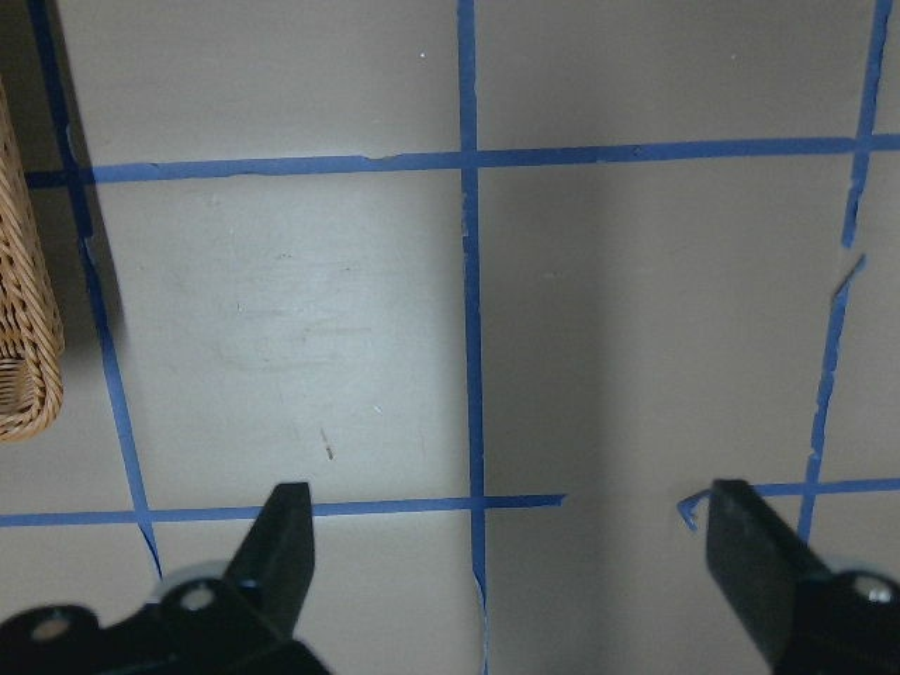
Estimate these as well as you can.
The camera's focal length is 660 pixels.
The brown wicker basket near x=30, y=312: lateral and vertical shift needed to align the TCP? Round it. -> Left: 10 inches / up: 0 inches
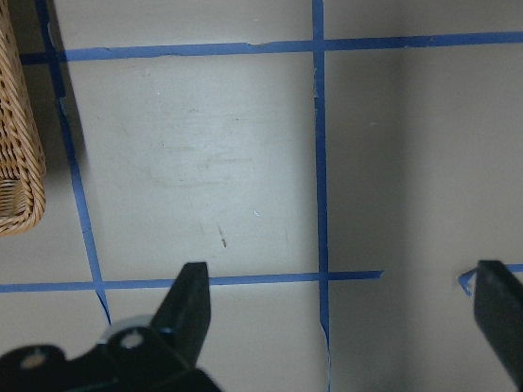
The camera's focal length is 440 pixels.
The brown wicker basket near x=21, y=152: lateral and vertical shift needed to align the TCP? Round it. -> Left: 10 inches / up: 0 inches
